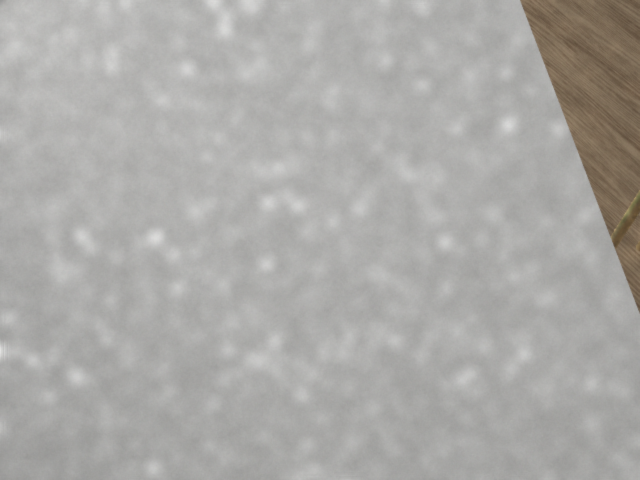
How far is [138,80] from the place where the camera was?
0.156m

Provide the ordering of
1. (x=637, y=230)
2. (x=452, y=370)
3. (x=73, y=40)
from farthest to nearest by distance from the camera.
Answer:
(x=637, y=230)
(x=73, y=40)
(x=452, y=370)

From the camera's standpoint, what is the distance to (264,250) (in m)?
0.131

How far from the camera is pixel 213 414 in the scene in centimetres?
11.4

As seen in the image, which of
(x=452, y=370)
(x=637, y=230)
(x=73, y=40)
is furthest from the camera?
(x=637, y=230)

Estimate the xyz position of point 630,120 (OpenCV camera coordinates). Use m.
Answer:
(0.357, -0.137, 0.798)

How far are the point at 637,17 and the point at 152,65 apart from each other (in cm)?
89.5

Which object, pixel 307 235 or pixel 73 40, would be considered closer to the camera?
pixel 307 235

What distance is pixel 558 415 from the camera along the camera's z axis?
0.113 metres

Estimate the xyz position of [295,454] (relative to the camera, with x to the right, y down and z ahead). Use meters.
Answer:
(-0.004, 0.034, 0.110)

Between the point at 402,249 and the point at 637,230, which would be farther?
the point at 637,230

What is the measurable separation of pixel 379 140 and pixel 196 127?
39mm

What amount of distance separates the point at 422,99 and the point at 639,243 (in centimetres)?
62.3

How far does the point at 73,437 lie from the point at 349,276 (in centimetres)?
5.4

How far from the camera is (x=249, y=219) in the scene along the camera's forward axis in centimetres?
13.5

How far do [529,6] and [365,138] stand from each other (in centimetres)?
85.4

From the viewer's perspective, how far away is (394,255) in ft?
0.427

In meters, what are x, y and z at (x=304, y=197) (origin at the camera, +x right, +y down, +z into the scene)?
(-0.003, -0.008, 0.138)

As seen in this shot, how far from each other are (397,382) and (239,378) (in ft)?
0.087

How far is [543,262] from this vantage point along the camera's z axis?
0.423 feet

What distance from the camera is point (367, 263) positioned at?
12.9cm

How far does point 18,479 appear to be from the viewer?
0.357ft

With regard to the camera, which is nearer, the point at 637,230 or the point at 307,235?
the point at 307,235
